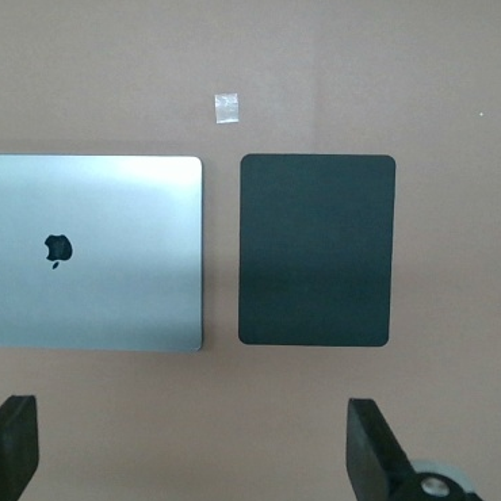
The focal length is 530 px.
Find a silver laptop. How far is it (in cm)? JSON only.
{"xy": [54, 252], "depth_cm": 56.5}
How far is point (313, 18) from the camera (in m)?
0.542
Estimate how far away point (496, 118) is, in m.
0.544
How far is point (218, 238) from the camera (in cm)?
56.8
